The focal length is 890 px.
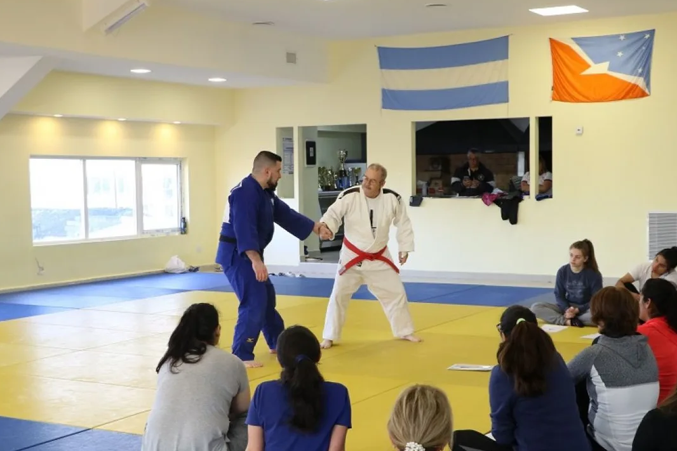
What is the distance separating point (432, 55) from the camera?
12650mm

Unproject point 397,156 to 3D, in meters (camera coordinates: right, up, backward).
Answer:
(0.86, 1.01, -13.07)

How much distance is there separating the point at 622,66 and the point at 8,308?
8023 millimetres

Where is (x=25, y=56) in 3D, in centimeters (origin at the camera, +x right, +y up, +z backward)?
(-339, 183, -975)

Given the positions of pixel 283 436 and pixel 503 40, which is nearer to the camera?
pixel 283 436

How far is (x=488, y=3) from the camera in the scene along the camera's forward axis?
1042cm

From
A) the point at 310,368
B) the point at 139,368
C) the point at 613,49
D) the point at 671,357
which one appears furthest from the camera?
the point at 613,49

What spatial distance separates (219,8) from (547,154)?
5.35 metres

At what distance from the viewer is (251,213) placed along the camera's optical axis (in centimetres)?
690

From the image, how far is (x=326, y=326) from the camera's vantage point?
761 cm

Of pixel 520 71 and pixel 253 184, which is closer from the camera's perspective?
pixel 253 184

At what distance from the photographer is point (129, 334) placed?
8.20 m

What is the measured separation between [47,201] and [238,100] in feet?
12.1

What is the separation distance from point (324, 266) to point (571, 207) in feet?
12.9

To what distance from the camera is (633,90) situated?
11320 mm

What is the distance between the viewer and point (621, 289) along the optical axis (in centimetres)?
395

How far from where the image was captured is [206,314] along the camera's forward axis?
13.5ft

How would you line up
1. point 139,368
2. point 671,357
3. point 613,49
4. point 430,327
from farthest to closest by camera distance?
1. point 613,49
2. point 430,327
3. point 139,368
4. point 671,357

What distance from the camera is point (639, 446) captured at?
2.90 meters

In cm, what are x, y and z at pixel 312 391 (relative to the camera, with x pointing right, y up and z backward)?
(-10, -62, -331)

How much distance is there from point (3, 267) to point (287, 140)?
4.85 meters

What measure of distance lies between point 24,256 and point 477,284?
238 inches

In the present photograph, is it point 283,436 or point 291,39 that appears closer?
point 283,436
